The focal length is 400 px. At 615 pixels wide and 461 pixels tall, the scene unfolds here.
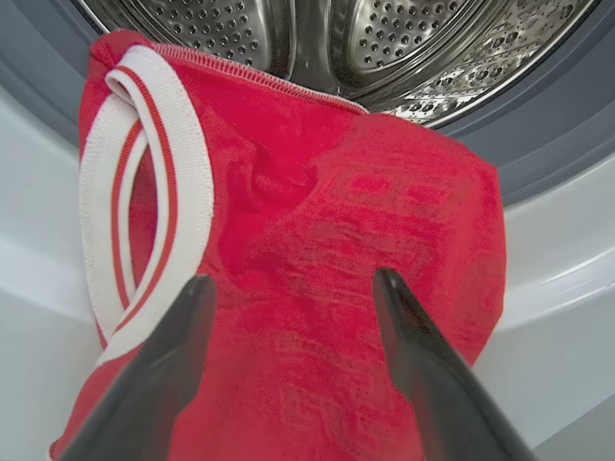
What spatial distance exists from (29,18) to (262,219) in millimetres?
116

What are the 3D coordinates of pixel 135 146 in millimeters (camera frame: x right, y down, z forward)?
(-65, -31, 146)

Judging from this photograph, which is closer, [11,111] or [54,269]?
[11,111]

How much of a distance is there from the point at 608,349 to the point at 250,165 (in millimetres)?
258

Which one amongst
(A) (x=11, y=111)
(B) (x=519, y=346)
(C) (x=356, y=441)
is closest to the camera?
(A) (x=11, y=111)

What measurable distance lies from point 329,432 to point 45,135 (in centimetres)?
17.4

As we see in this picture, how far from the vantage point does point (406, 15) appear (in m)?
0.400

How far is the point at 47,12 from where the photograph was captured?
150 millimetres

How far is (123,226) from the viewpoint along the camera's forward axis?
158mm

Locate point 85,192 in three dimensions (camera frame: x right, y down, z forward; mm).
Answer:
(-86, -15, 152)

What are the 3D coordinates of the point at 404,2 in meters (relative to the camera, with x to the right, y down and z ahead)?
(0.098, -0.232, 0.391)

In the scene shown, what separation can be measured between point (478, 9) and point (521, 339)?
0.342 metres

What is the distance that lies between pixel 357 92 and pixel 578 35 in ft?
0.911

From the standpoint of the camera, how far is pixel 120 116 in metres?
0.144

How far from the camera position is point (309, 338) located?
0.579ft

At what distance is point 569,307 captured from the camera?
0.219 meters

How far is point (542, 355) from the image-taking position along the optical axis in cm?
25.4

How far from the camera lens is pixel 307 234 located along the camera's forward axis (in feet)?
0.535

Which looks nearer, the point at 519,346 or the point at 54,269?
the point at 54,269

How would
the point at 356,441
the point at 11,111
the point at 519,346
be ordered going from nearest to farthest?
the point at 11,111, the point at 356,441, the point at 519,346

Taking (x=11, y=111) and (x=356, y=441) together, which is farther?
(x=356, y=441)

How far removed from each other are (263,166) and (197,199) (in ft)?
0.130

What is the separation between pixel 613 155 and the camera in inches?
6.93
